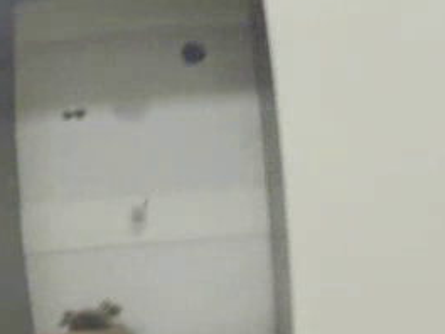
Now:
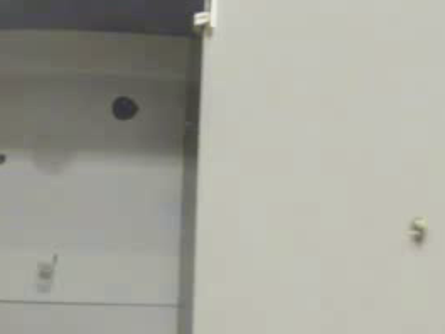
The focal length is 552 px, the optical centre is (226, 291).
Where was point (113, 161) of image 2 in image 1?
[190, 103]
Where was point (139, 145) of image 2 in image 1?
[212, 86]
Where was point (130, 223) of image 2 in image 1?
[214, 160]
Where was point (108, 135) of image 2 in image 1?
[181, 80]
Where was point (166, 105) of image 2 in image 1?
[233, 45]
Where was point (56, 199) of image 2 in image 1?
[141, 148]
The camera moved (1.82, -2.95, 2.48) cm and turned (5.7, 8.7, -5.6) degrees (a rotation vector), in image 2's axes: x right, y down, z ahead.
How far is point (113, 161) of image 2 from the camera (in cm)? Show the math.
Same point in image 1: (190, 103)
Lens distortion: too large to triangulate
Estimated depth: about 72.9 cm
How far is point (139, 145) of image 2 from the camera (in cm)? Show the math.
Same point in image 1: (212, 86)
Lens distortion: too large to triangulate
Estimated depth: about 73.6 cm
